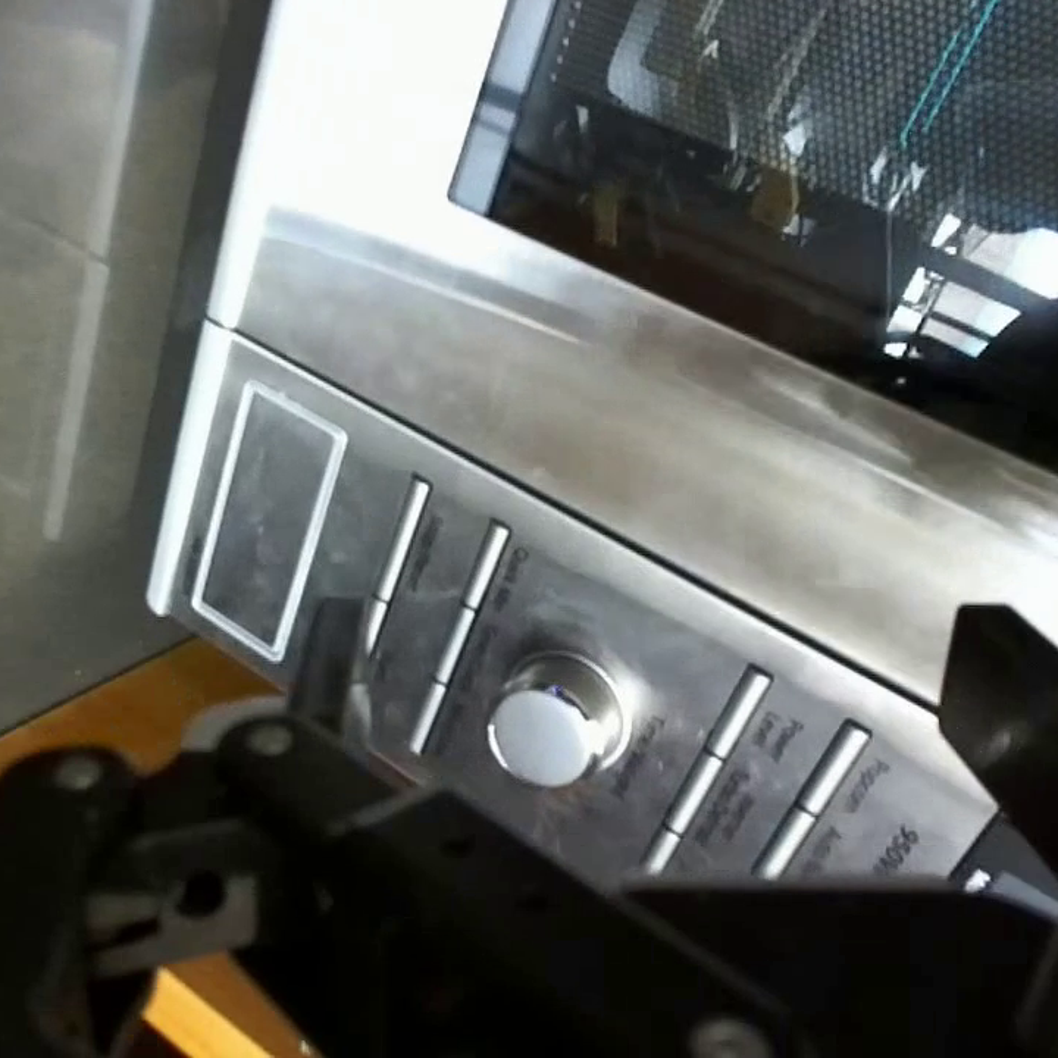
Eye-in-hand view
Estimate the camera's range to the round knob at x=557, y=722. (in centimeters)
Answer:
around 22.8 centimeters
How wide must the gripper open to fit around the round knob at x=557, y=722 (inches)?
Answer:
around 1.2 inches
